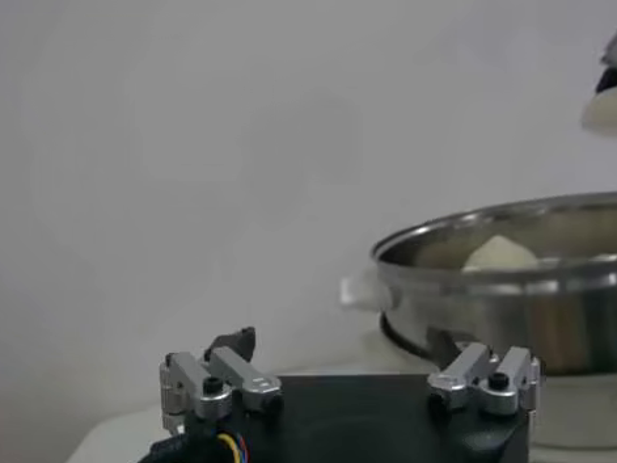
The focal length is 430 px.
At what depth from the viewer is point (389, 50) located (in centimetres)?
64.2

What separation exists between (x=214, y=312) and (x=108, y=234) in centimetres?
19.7

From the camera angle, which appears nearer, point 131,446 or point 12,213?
point 131,446

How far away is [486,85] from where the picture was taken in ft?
2.164

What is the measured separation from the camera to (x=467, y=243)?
49.9cm

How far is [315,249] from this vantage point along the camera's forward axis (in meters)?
0.674

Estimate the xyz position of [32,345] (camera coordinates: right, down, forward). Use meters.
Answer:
(-0.423, 0.174, 0.663)

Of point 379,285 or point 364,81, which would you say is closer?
point 379,285

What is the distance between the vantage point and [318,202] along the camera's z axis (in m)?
0.665

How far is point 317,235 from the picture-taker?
0.671 meters

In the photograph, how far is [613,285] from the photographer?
0.244 m

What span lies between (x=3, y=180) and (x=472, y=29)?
0.729m

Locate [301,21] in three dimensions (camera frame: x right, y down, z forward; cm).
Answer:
(-0.9, -30.6, 62.8)

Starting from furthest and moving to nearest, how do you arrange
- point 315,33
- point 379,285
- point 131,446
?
point 315,33 → point 131,446 → point 379,285

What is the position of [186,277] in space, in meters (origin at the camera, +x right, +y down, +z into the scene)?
(-0.186, 0.070, 0.666)

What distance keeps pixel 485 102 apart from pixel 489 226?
26.8cm

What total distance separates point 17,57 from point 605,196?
0.766 meters

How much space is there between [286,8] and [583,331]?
1.865ft

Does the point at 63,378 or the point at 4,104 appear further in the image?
the point at 63,378

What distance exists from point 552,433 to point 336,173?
0.458 metres

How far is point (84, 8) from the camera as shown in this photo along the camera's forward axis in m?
0.606

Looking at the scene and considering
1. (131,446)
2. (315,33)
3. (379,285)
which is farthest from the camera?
(315,33)

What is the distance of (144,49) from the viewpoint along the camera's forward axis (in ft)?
2.029
